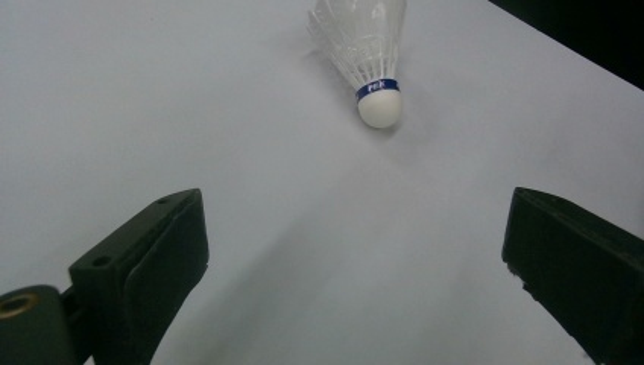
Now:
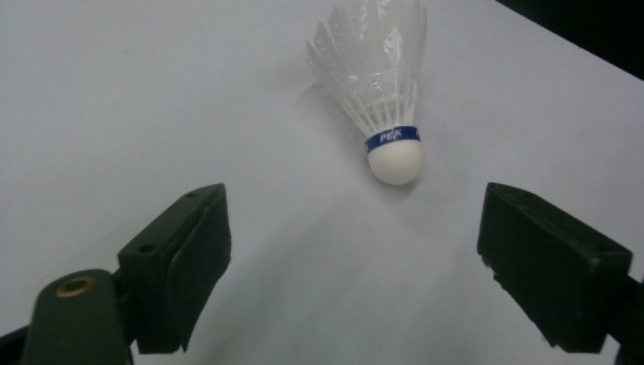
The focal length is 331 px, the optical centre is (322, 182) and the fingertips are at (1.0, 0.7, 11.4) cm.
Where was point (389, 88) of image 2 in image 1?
[375, 49]
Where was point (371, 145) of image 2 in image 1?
[360, 94]
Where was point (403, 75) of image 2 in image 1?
[386, 39]
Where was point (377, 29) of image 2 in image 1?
[366, 1]
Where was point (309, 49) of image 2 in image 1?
[310, 18]
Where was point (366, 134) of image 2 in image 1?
[356, 87]
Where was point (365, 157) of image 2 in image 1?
[355, 106]
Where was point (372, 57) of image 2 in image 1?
[362, 23]
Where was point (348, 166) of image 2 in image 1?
[341, 114]
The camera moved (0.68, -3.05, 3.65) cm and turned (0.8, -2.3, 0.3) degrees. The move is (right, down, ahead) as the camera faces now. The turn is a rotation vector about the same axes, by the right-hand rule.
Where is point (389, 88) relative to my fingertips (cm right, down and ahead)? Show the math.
Match in image 1: (375, 49)
Lens distortion: small
Corrected for the turn = (375, 49) rotated by (-0.8, 2.3, -0.3) degrees = (388, 53)
Disparity in y = 53 − 88 = -35 px
Pixels from centre = 53 − 182 = -129 px
Depth = (focal length × move down − pixels from centre × move ahead) / disparity = (331 × (-3.05) − (-129) × 3.65) / (-35) = (-1009.55 − (-470.85)) / (-35) = -538.7 / (-35) = 15.4 cm
Right of the camera = (x − centre x) × depth / focal length = (389 − 322) × 15.4 / 331 = 3.1 cm
Down from the camera = (y − centre y) × depth / focal length = (88 − 182) × 15.4 / 331 = -4.4 cm
Offset = (right, down, depth) − fingertips = (3.1, -4.4, 15.4) − (1.0, 0.7, 11.4) = (2.1, -5.1, 4.0) cm
Would closing now pinch that exact spot? no
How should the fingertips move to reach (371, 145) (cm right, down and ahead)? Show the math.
Match in image 1: (360, 94)
Lens distortion: small
Corrected for the turn = (360, 94) rotated by (-0.8, 2.3, -0.3) degrees = (373, 98)
Disparity in y = 98 − 145 = -47 px
Pixels from centre = 98 − 182 = -84 px
Depth = (focal length × move down − pixels from centre × move ahead) / disparity = (331 × (-3.05) − (-84) × 3.65) / (-47) = (-1009.55 − (-306.6)) / (-47) = -702.95 / (-47) = 15.0 cm
Right of the camera = (x − centre x) × depth / focal length = (371 − 322) × 15.0 / 331 = 2.2 cm
Down from the camera = (y − centre y) × depth / focal length = (145 − 182) × 15.0 / 331 = -1.7 cm
Offset = (right, down, depth) − fingertips = (2.2, -1.7, 15.0) − (1.0, 0.7, 11.4) = (1.2, -2.4, 3.6) cm
Would closing now pinch that exact spot? no
